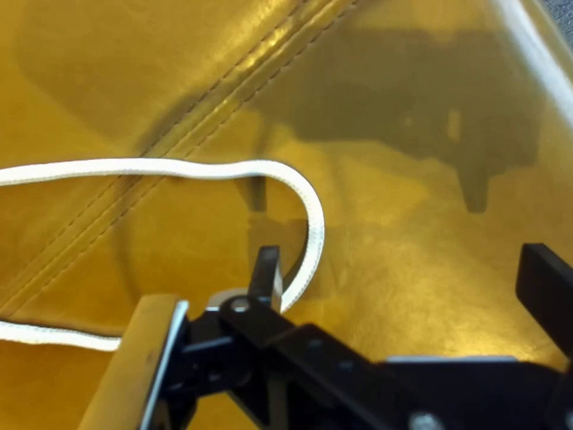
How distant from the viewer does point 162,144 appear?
0.589ft

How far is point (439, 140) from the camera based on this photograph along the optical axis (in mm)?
177

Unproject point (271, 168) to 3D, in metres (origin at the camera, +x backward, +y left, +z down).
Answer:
(-0.181, 0.006, -0.019)

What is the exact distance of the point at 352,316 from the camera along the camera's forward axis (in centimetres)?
20.9

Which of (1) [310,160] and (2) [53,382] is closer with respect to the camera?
(1) [310,160]

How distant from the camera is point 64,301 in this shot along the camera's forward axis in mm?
208

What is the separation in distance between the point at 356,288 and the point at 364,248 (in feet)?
0.068

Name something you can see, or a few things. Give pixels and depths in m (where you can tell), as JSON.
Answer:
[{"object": "white rope", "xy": [150, 167]}, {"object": "brown seat", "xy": [430, 305], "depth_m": 0.205}]

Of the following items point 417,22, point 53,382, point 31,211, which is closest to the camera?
point 417,22

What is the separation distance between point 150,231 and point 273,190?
0.056 meters

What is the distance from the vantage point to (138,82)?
17.1 cm

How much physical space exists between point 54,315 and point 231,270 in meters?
0.085

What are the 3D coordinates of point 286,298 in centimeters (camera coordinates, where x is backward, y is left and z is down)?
(-20.3, 0.0, 3.9)

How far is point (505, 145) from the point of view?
7.01 inches

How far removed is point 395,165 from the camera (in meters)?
0.182

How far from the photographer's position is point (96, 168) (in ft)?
0.596

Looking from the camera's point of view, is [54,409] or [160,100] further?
[54,409]

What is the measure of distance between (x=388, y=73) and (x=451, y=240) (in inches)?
3.13
